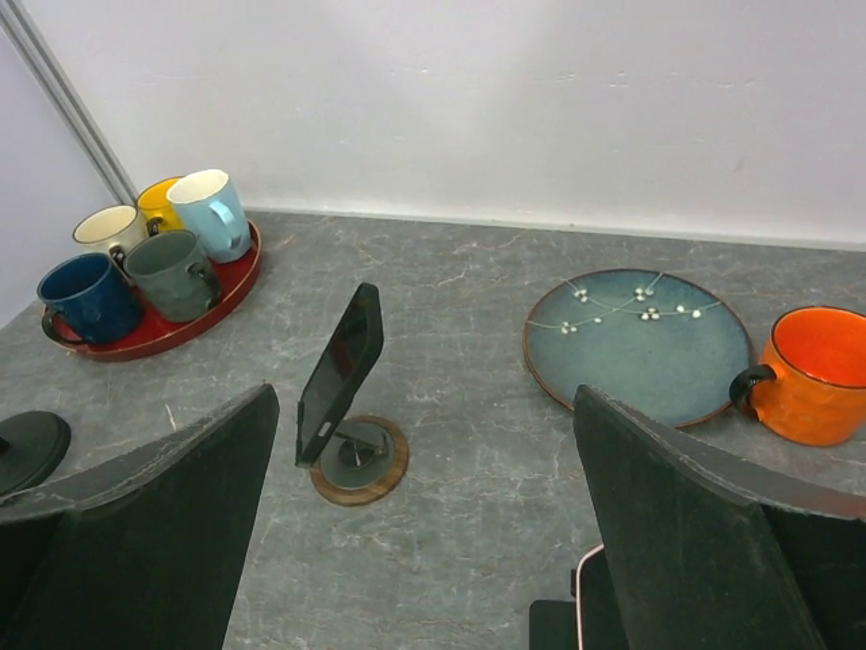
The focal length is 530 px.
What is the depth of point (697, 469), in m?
0.086
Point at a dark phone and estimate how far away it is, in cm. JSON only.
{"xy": [353, 351], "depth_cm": 37.3}
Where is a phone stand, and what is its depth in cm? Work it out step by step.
Location: (361, 463)
Opposite edges: (337, 504), (388, 421)
Span in pixels = sqrt((388 - 337)^2 + (504 - 421)^2) = 97 px
True span: about 9.0 cm
Depth = focal length * true span / span in pixels = 530 * 9.0 / 97 = 49.2 cm
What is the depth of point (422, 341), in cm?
59.4
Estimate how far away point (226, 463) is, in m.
0.114
